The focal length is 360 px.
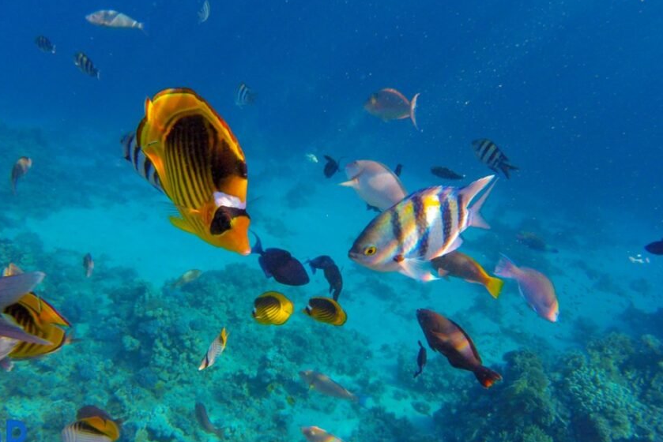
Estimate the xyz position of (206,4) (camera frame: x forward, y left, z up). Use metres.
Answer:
(11.59, 3.89, 6.74)

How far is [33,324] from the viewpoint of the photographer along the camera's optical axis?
1.63m

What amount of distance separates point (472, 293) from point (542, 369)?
9.31 meters

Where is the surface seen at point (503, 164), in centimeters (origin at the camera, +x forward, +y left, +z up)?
(553, -264, 85)

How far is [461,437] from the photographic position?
814 centimetres

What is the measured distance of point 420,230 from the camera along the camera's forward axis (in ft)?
6.59

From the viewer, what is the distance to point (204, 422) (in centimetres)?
602

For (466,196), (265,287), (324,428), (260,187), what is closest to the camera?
(466,196)

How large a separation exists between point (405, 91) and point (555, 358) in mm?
39613

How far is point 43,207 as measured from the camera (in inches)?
739

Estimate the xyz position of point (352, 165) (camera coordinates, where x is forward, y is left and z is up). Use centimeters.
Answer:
(361, -21, 55)

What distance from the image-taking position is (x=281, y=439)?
785 centimetres

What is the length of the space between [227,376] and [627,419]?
9.54 metres

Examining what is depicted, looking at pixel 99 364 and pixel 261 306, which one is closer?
pixel 261 306

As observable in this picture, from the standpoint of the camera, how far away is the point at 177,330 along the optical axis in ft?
30.7

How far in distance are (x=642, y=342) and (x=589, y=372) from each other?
3652 mm

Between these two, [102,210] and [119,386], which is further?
[102,210]

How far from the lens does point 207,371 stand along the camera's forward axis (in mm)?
9421

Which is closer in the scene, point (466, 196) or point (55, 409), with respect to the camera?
point (466, 196)

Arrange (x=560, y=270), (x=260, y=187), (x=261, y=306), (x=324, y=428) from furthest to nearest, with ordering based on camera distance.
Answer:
(x=260, y=187), (x=560, y=270), (x=324, y=428), (x=261, y=306)

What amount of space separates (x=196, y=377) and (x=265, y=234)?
11.4 metres

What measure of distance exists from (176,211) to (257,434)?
28.7 ft

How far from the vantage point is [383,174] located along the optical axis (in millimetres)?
3484
